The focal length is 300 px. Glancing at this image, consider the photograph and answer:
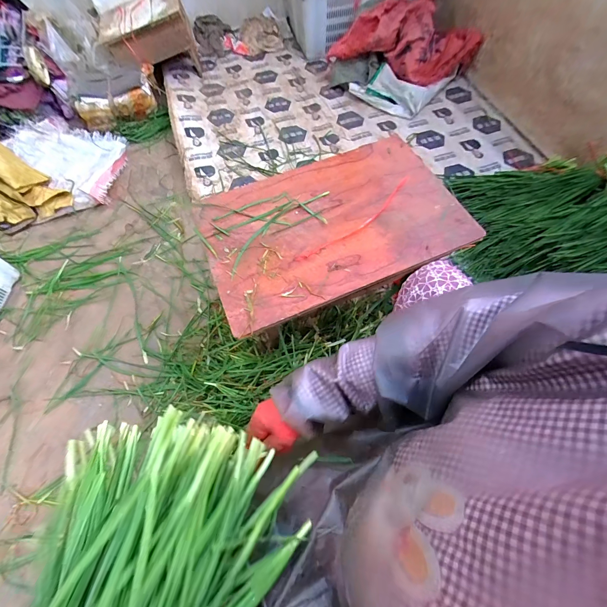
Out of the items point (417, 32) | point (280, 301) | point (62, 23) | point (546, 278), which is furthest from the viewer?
point (62, 23)

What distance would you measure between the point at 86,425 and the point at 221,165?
1.17 meters

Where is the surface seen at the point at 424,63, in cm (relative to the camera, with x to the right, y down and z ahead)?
(59.5, -117.8, 146.8)

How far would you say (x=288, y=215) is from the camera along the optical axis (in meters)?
0.72

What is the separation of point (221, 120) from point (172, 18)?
63.2 centimetres

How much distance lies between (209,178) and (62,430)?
43.72 inches

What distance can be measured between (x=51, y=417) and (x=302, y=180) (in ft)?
3.50

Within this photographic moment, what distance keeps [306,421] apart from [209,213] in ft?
1.89

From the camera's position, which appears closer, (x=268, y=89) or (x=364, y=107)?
(x=364, y=107)

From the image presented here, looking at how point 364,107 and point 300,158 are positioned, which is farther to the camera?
point 364,107

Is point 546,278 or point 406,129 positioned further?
point 406,129

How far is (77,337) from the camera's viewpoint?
41.90 inches

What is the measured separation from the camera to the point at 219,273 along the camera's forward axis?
25.96 inches

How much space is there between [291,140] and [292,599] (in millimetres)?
1623

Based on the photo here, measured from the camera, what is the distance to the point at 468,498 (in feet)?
0.71

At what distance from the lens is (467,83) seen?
1.54m

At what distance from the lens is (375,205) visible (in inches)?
28.85

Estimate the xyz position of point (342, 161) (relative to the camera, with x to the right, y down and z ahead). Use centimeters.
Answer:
(10.4, -38.1, 80.1)

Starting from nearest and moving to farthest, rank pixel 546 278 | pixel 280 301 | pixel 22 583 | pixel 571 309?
1. pixel 571 309
2. pixel 546 278
3. pixel 280 301
4. pixel 22 583

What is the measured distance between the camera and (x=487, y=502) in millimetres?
203

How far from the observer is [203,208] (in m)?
0.75

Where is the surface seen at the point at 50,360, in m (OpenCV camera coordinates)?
(-0.874, 0.195, 1.033)

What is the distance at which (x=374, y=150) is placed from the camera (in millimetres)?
809
